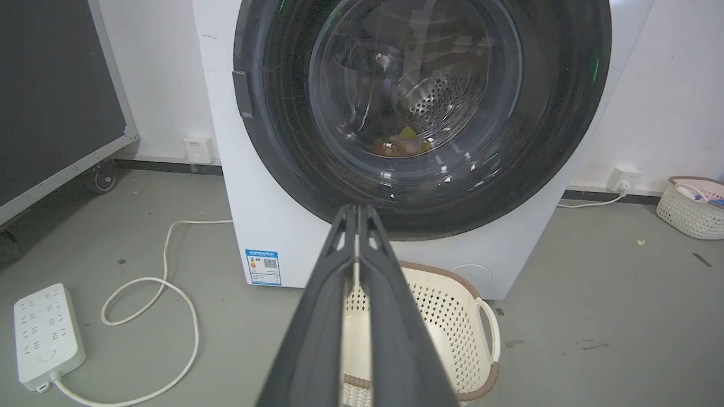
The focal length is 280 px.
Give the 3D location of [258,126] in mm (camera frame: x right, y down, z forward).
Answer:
(-151, -103, 406)

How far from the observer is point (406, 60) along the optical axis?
410mm

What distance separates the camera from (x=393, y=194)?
46.7 centimetres

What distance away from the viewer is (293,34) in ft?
1.189

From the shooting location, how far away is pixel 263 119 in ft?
1.315

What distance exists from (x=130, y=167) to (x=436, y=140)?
1255mm

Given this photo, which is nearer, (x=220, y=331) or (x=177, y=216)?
(x=220, y=331)

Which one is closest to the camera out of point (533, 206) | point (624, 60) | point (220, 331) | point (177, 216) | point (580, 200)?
point (624, 60)

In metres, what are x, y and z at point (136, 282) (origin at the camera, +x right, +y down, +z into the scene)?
(-0.552, 0.211, 0.661)

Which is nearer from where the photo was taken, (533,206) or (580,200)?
(533,206)

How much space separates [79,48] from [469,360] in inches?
50.62

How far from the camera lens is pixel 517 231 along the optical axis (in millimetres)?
536

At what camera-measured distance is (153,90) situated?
0.950m

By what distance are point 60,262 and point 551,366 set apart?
1216 mm

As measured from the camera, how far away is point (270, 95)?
387 millimetres

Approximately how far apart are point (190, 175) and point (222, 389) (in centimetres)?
87.2

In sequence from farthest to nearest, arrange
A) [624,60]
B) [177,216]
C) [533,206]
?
[177,216] → [533,206] → [624,60]

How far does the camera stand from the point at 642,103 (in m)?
0.916

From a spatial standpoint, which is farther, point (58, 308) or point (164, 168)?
point (164, 168)

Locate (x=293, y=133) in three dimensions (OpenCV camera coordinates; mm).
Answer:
(-102, -95, 417)

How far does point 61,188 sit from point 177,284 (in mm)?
766

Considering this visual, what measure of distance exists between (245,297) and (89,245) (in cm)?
52.1

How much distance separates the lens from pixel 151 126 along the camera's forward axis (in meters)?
1.021
